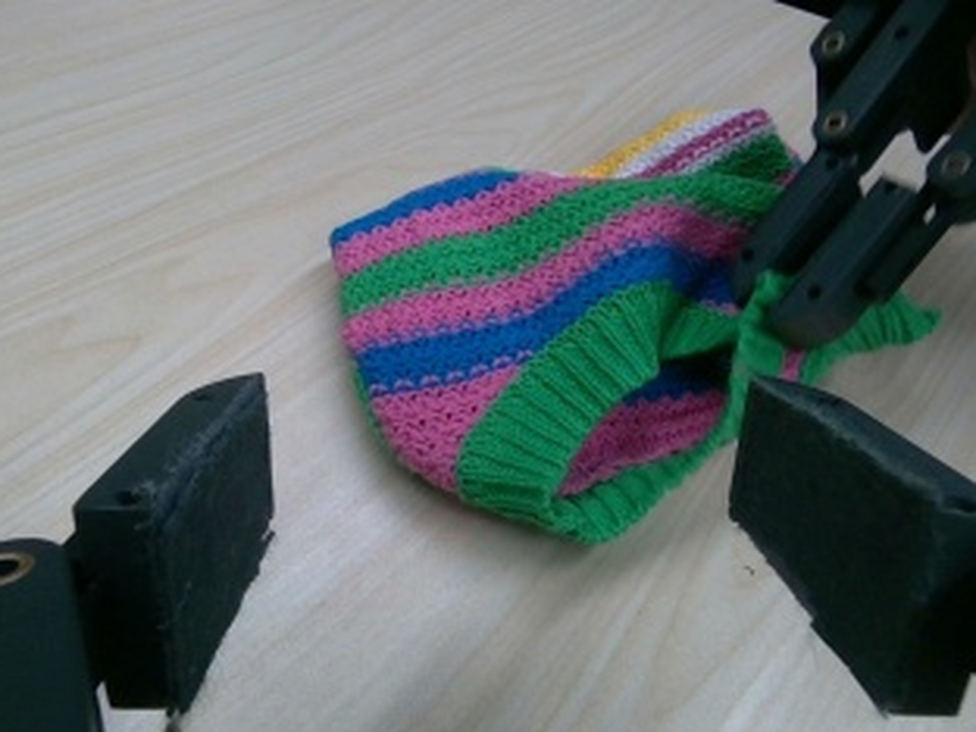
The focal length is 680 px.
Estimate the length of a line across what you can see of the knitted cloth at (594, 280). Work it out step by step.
True span ≈ 9.1 cm
Edges: (524, 173), (706, 451)
Span in pixels = √((706 − 524)² + (451 − 173)²) = 332 px
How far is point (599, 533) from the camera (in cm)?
16.0
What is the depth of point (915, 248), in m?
0.148
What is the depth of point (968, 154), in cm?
14.0
